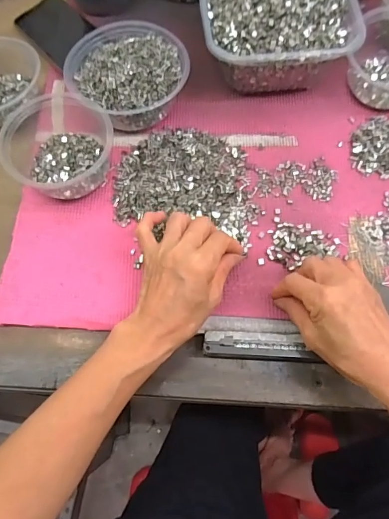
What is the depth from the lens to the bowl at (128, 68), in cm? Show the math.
Opposite edges: (78, 41), (167, 113)
True span across the line of sight ≈ 13.6 cm
Span in pixels = √((167 − 78)² + (113 − 41)²) = 114 px
Focal length ≈ 390 px
Distance from the camera = focal length × true span / span in pixels = 390 × 13.6 / 114 = 46.5 cm
